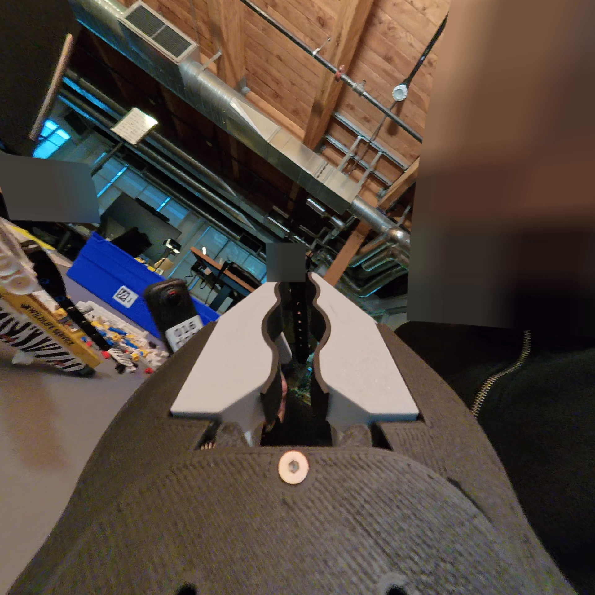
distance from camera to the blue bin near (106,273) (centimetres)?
51
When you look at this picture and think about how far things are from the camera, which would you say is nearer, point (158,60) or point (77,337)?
point (77,337)
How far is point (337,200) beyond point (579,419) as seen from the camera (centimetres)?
276
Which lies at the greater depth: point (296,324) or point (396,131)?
point (396,131)
